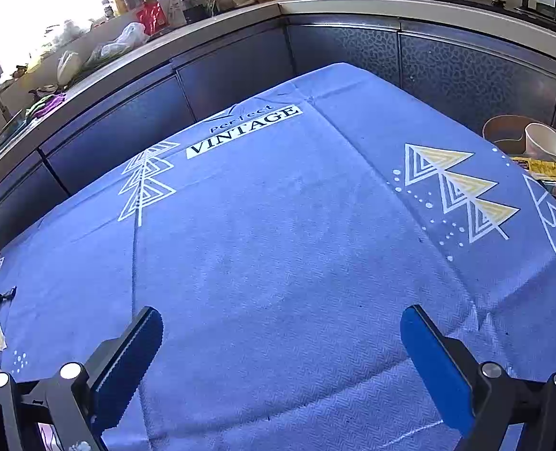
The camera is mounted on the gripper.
how far point (284, 268) from the tabletop at (285, 255)
(in inches) Digits only.
0.5
how far the tablecloth at (237, 207) from point (218, 104)
(in inches) Digits only.
22.5
how far point (333, 100) from point (218, 190)
(in inches) Digits only.
8.4
how far point (210, 15) from point (317, 328)
(in inches) Digits only.
43.3
Which is closer: the tablecloth at (237, 207), the tabletop at (285, 255)?
tabletop
Is it the case that point (210, 15) lies farther from the camera than point (303, 427)? Return a boolean.
True
